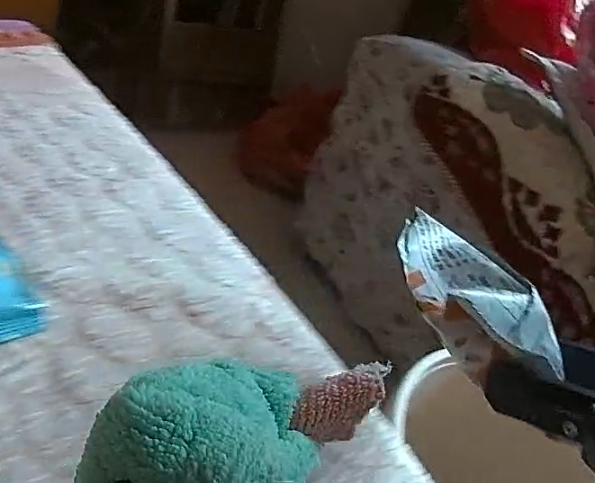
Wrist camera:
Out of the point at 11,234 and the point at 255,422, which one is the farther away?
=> the point at 11,234
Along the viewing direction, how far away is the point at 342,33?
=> 157.3 centimetres
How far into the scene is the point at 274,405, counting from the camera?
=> 12.5 centimetres
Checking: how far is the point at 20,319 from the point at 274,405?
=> 16.5 centimetres
